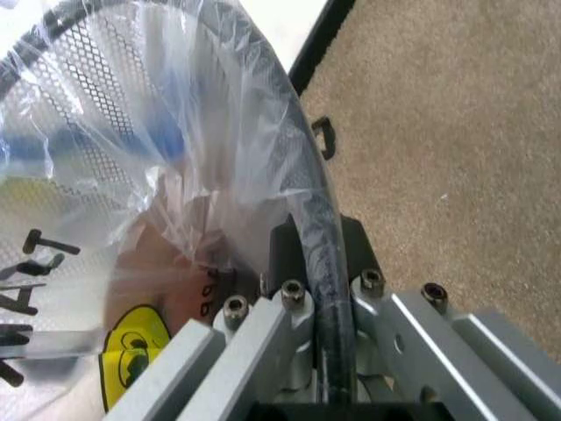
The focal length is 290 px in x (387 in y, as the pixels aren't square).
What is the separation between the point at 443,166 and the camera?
1.265 feet

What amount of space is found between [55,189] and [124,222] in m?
0.041

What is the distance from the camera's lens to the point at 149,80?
15.2 cm

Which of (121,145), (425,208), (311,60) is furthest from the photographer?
(311,60)

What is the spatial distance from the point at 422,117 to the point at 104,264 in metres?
0.416

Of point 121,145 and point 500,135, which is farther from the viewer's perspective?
point 500,135

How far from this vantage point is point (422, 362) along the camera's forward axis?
0.230 ft

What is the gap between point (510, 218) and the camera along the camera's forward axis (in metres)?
0.330

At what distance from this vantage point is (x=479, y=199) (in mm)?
354

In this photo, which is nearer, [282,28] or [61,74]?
[61,74]

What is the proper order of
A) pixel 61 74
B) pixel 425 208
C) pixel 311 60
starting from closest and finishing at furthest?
1. pixel 61 74
2. pixel 425 208
3. pixel 311 60

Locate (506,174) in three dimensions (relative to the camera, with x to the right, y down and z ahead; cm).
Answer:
(27.5, -3.6, 33.8)

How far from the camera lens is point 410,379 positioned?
2.96 inches

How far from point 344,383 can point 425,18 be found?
1.534 feet

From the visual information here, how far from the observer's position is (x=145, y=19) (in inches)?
5.06

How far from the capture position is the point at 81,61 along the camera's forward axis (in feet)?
0.483

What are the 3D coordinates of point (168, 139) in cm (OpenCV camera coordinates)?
(-6.7, -3.5, 17.6)

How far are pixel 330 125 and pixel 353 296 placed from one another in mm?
449

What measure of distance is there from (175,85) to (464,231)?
14.42 inches

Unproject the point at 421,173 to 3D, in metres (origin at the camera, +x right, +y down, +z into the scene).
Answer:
(0.205, -0.044, 0.404)

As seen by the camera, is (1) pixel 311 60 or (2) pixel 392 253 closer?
(2) pixel 392 253

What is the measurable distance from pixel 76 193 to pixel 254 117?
0.454 feet

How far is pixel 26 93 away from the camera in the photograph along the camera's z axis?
0.148m
